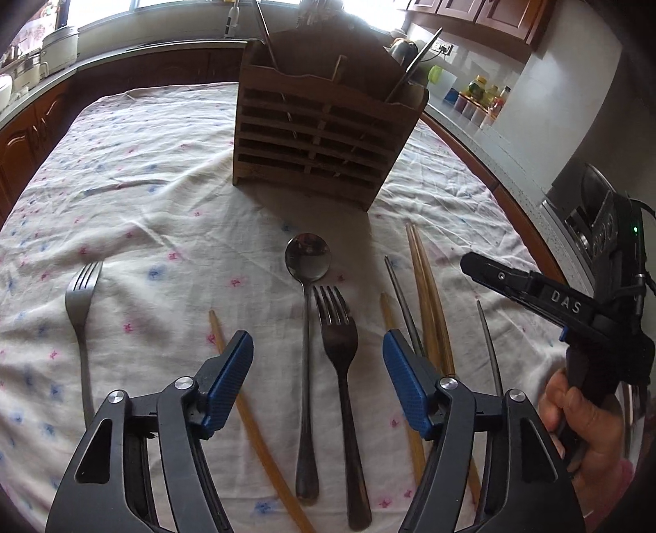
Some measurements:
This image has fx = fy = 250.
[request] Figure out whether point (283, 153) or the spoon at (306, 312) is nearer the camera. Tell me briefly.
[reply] The spoon at (306, 312) is closer to the camera.
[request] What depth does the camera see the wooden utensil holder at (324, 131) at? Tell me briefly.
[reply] That's 187 millimeters.
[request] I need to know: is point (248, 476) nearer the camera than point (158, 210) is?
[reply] Yes
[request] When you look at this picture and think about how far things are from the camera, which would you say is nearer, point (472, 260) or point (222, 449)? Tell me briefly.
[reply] Point (222, 449) is closer.
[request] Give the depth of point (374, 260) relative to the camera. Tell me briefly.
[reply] Somewhere near 216 millimeters.
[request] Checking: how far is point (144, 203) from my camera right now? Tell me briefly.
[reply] That's 184 millimeters.
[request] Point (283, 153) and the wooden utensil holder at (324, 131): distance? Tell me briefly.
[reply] About 41 millimeters.
